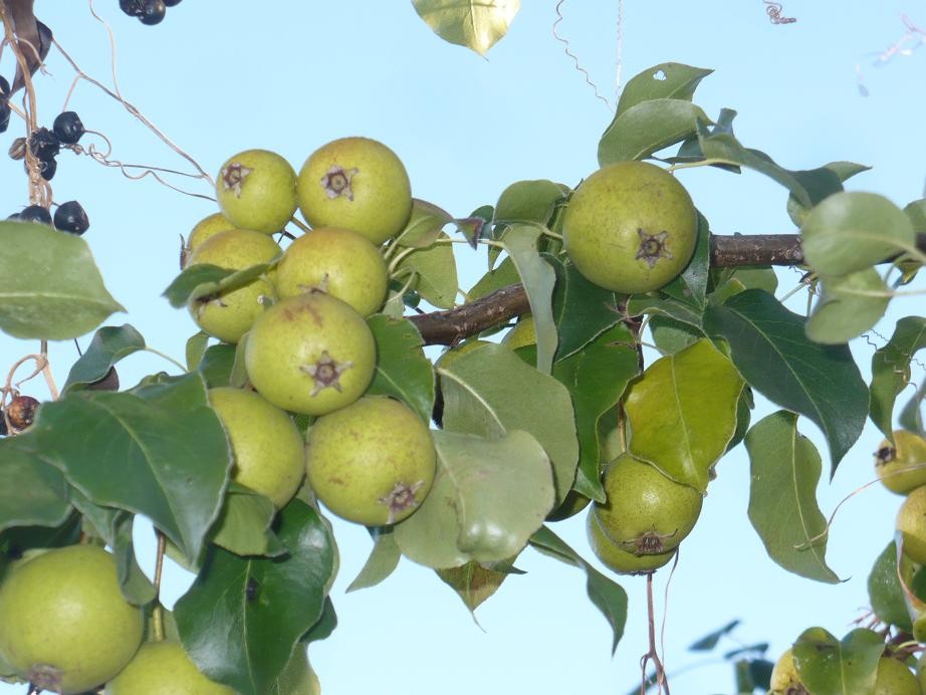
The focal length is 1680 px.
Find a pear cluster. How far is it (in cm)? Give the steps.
Pixel: (310, 327)
Edges: (280, 156), (337, 514)
Size in pixels = sqrt((337 - 280)^2 + (514 - 156)^2) = 363 px
True size: about 11.2 cm
Depth = focal length * true size / size in pixels = 1680 * 11.2 / 363 = 51.8 cm
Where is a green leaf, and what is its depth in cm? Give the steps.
Pixel: (143, 454)
Edges: (40, 410), (223, 488)
Size in pixels = sqrt((223 - 40)^2 + (488 - 410)^2) = 199 px
True size: about 5.5 cm
Depth = focal length * true size / size in pixels = 1680 * 5.5 / 199 = 46.4 cm
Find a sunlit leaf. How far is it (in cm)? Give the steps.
Pixel: (792, 366)
Edges: (726, 301), (861, 430)
Size in pixels = sqrt((861 - 726)^2 + (430 - 301)^2) = 187 px
True size: about 6.4 cm
Depth = focal length * true size / size in pixels = 1680 * 6.4 / 187 = 57.5 cm
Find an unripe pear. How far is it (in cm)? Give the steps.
Pixel: (310, 354)
Edges: (244, 354), (375, 355)
Size in pixels = sqrt((375 - 244)^2 + (355 - 354)^2) = 131 px
True size: about 3.9 cm
Depth = focal length * true size / size in pixels = 1680 * 3.9 / 131 = 50.0 cm
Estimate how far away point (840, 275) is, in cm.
46.1
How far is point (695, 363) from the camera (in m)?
0.61
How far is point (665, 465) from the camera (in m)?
0.60
